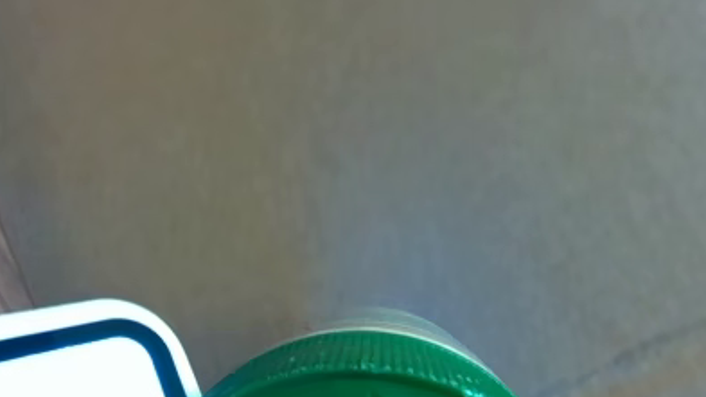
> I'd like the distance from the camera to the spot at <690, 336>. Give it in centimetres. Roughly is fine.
17 centimetres.
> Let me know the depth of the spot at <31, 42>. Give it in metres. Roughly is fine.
About 0.28 metres.
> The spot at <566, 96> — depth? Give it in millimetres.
It's 191 millimetres away.
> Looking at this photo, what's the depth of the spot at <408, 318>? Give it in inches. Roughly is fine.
Roughly 8 inches.
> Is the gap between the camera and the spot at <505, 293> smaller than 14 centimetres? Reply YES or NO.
NO.
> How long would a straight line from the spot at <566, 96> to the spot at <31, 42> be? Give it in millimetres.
Close to 244 millimetres.
